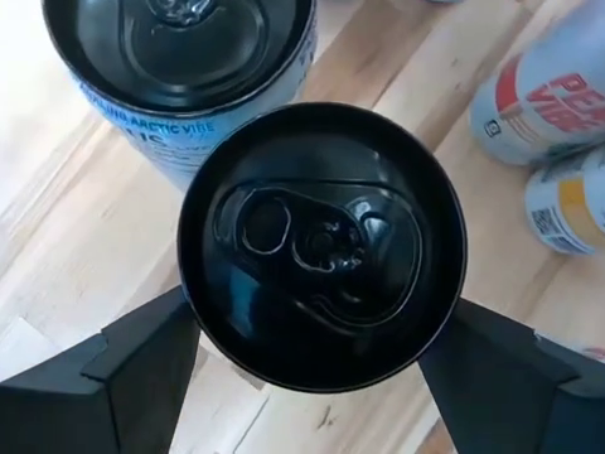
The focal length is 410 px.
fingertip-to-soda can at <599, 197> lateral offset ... 14.3 cm right
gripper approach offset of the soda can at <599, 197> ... 8.7 cm
